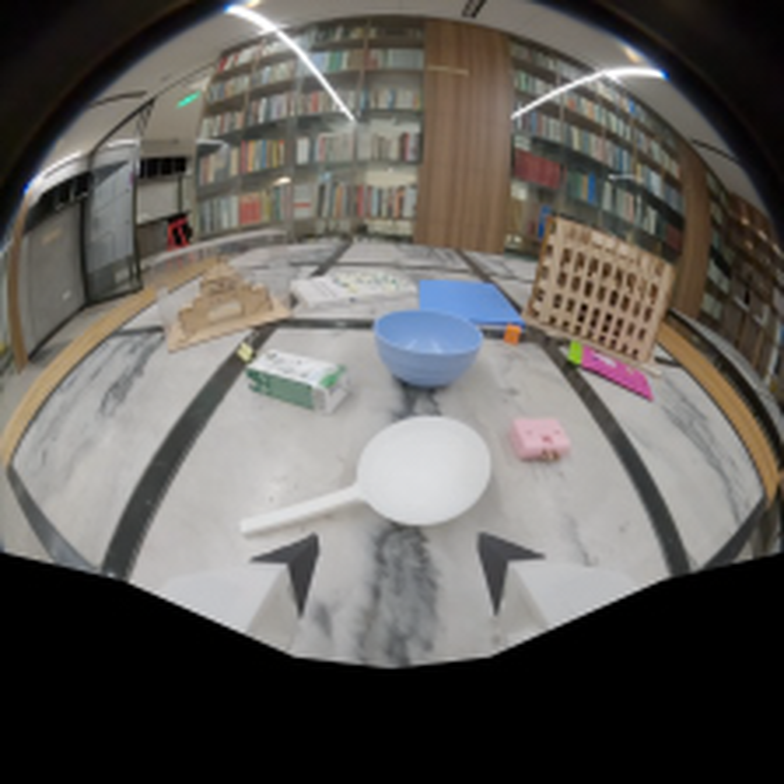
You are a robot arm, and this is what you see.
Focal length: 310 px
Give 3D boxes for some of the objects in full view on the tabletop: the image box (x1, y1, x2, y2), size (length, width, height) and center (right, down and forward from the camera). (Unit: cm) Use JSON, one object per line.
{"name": "white ladle", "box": [238, 416, 490, 536], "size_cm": [21.2, 10.5, 4.2], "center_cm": [-2.4, 7.3, 26.1]}

